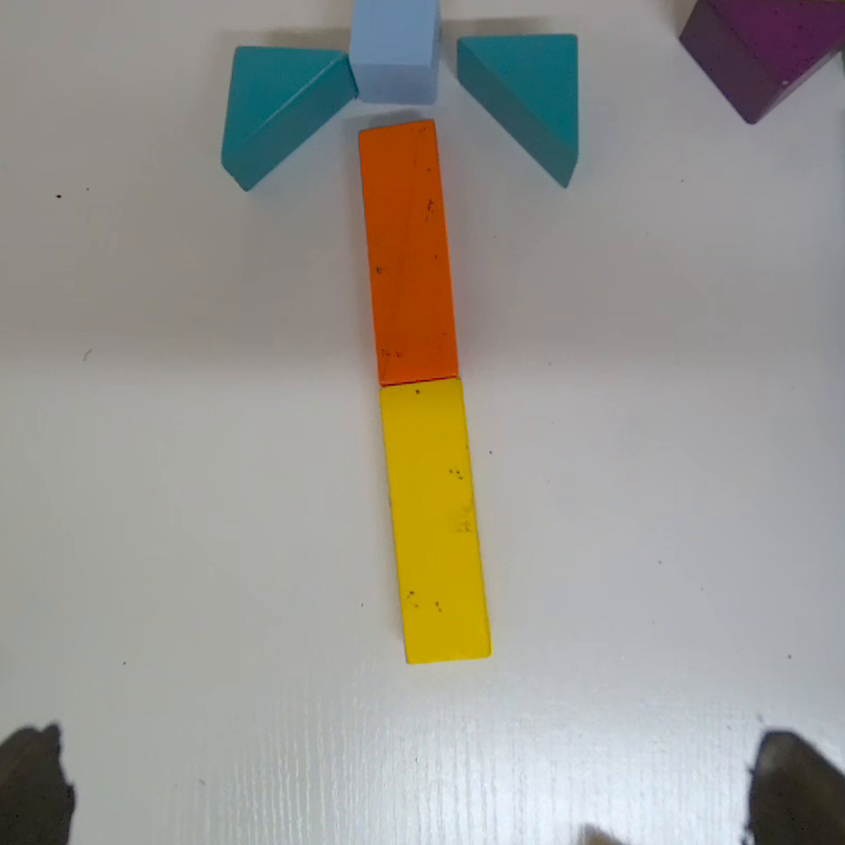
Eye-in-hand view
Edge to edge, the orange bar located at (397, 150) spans 0.03 m.
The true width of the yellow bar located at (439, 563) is 0.03 m.
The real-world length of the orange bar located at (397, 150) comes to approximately 0.09 m.
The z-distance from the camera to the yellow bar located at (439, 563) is 0.24 m.
